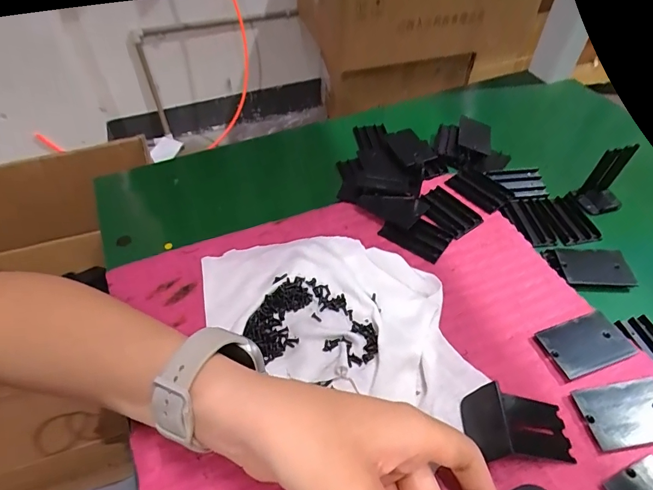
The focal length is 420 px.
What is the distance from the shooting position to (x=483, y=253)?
34.5 centimetres

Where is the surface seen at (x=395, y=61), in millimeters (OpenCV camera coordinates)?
(209, -561, 1284)

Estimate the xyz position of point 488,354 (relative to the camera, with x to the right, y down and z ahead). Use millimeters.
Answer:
(112, 75, 289)

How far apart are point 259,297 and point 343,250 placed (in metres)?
0.08

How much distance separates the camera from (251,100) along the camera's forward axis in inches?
58.57

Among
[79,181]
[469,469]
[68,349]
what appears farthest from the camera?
[79,181]

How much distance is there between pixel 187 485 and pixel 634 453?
0.844 feet

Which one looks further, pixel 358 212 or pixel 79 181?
pixel 79 181

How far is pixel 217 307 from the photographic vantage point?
11.98 inches

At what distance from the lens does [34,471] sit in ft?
2.41

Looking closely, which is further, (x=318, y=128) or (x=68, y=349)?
(x=318, y=128)

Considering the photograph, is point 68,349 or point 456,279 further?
point 456,279

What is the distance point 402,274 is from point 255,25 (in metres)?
1.09

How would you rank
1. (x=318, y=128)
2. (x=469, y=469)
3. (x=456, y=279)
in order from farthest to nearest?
1. (x=318, y=128)
2. (x=456, y=279)
3. (x=469, y=469)

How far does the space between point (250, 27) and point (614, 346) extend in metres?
1.19

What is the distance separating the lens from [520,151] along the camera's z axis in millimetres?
583

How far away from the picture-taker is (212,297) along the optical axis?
31.1cm

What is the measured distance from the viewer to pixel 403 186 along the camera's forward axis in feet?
1.25

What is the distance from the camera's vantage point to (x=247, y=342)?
23.0 centimetres

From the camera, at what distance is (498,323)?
30.6cm

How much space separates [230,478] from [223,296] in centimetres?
12.1

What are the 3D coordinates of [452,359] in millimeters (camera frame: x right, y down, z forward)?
(85, 77, 283)

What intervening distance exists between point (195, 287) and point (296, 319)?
8.4 cm
